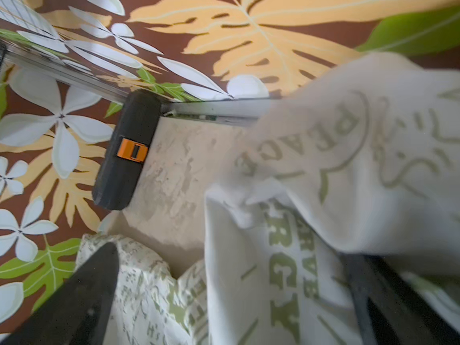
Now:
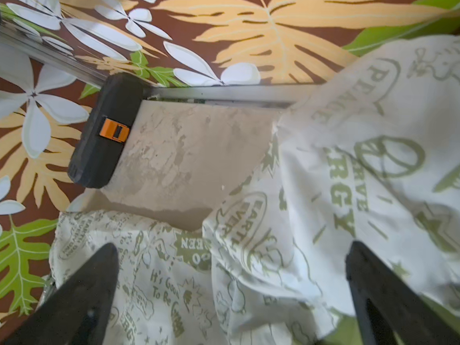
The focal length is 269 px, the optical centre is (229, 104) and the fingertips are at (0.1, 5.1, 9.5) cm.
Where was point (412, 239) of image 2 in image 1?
out of view
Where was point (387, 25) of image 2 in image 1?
[415, 11]
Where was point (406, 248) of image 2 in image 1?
out of view
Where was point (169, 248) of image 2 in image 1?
[162, 300]
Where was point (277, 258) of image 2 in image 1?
out of view
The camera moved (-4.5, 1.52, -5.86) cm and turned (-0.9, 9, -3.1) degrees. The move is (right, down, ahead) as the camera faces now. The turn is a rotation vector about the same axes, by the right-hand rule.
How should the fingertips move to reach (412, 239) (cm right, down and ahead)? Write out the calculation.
Match in image 1: out of view, so can't triangulate
Depth ≈ 11.3 cm
Right of the camera ≈ 7.7 cm
Down from the camera ≈ 5.3 cm
From the fingertips = (right, down, depth) − fingertips = (7.7, 5.3, 11.3) − (0.1, 5.1, 9.5) = (7.6, 0.2, 1.8) cm
Between the fingers? no
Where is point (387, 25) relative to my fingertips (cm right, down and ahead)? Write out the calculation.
Match in image 1: (415, 11)
Lens distortion: small
Corrected for the turn = (415, 11) rotated by (0.9, -9, 3.1) degrees = (363, 23)
Parallax in x = 363 − 387 = -24 px
Pixels from centre = 363 − 229 = 134 px
Depth = (focal length × move right − pixels from centre × move ahead) / parallax = (269 × (-4.5) − 134 × (-5.86)) / (-24) = (-1210.5 − (-785.24)) / (-24) = -425.26 / (-24) = 17.7 cm
Right of the camera ≈ 10.3 cm
Down from the camera ≈ -4.9 cm
From the fingertips = (right, down, depth) − fingertips = (10.3, -4.9, 17.7) − (0.1, 5.1, 9.5) = (10.2, -10.0, 8.2) cm
Between the fingers? no
